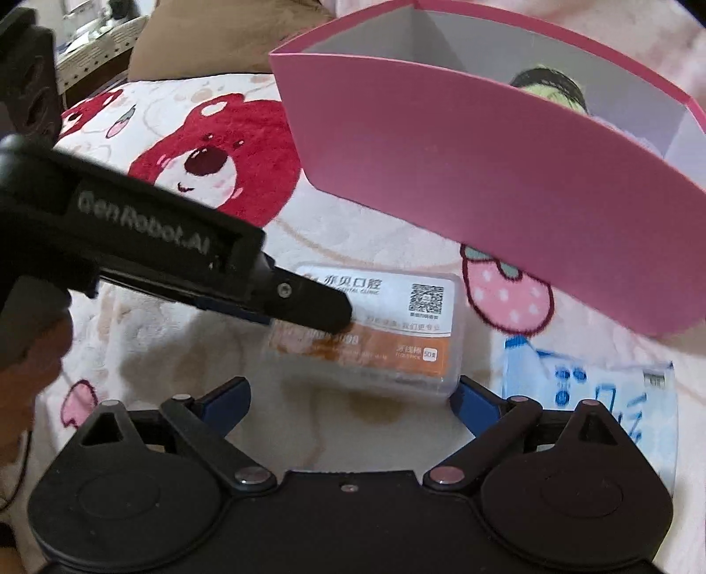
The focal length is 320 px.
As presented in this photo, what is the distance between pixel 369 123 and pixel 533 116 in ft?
0.271

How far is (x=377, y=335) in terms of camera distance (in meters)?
0.130

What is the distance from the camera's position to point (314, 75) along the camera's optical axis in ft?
0.450

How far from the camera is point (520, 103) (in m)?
0.097

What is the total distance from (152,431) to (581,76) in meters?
0.366

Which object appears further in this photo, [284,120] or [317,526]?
[284,120]

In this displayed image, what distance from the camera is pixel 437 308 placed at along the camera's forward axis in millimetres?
123

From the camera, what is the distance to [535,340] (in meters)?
0.156

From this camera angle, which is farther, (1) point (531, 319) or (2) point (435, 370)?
(1) point (531, 319)

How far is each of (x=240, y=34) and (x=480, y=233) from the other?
432 millimetres

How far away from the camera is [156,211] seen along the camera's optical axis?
74mm

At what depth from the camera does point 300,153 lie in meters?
0.201

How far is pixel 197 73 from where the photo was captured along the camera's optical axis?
0.392 meters

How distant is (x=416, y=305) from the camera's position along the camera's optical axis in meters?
0.127

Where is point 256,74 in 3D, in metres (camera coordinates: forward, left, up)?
(0.355, 0.126, 0.312)

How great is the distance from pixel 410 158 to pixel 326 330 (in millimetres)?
99

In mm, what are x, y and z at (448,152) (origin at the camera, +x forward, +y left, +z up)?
(139, -47, 72)

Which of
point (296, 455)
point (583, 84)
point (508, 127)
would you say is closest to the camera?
point (508, 127)

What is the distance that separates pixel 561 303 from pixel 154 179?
352mm

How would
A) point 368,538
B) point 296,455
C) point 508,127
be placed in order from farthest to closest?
point 296,455
point 508,127
point 368,538

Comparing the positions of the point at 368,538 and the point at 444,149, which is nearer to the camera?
the point at 368,538

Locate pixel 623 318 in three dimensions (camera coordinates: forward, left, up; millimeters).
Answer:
(146, -165, -9)

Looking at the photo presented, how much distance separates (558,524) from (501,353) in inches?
4.94
